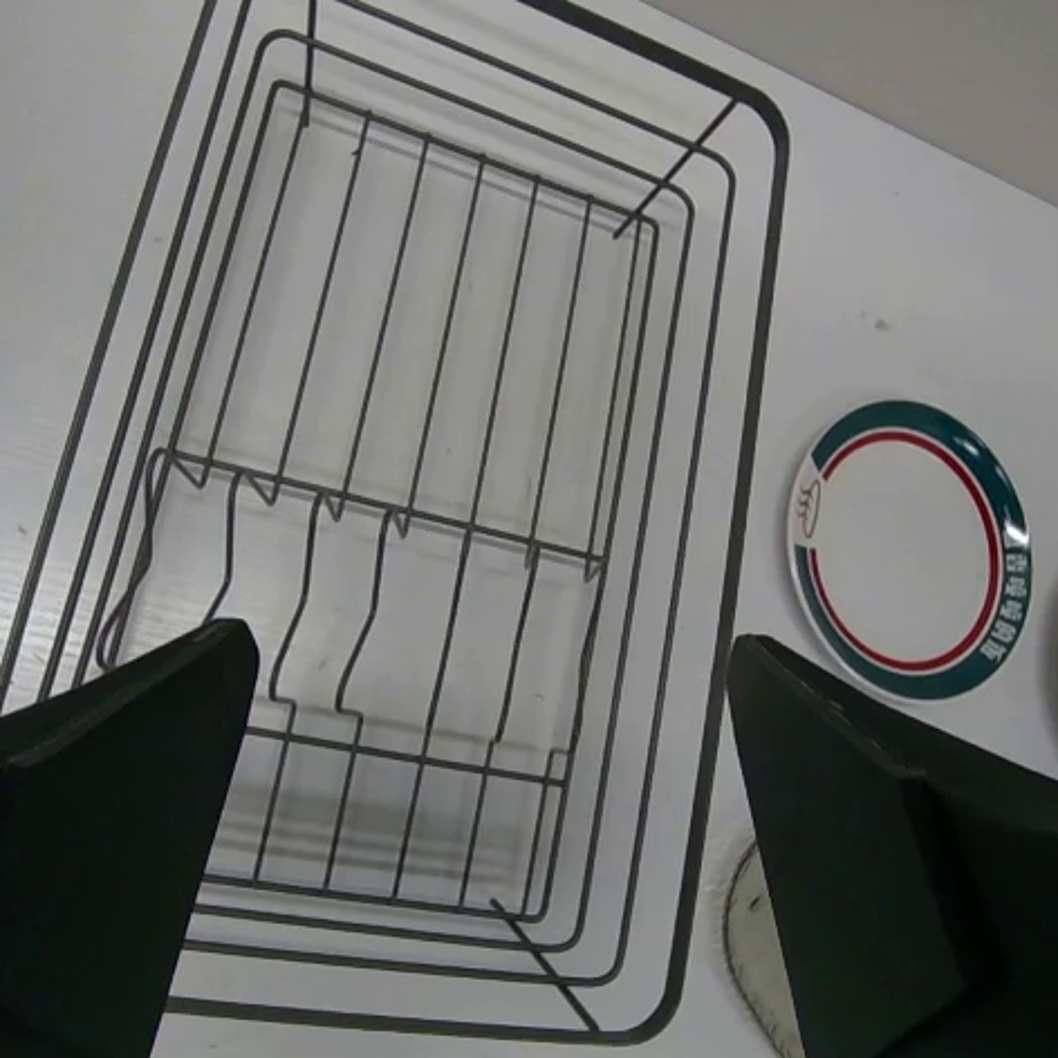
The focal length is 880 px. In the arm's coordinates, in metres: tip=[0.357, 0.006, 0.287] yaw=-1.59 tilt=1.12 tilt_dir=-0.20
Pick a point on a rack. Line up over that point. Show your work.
Rack: pixel (440, 312)
Where the gripper would land: (307, 695)
Offset right in the image ≈ 0.054 m
Offset up in the image ≈ 0.193 m
Image right, in the arm's axes = (cos(yaw), sin(yaw)) = (cos(-1.59), sin(-1.59)) = (-0.019, -1.000)
Image up, in the arm's axes = (-sin(yaw), cos(yaw)) = (1.000, -0.019)
Move = offset right · image right + offset up · image up = 0.054 · (-0.019, -1.000) + 0.193 · (1.000, -0.019) = (0.192, -0.058) m
Goal = tip + move = (0.357, 0.006) + (0.192, -0.058) = (0.549, -0.052) m
Length of the move = √(0.192² + (-0.058)²) = 0.201 m
Already lined up (within 0.02 m)? 0.201 ≥ 0.02, so no
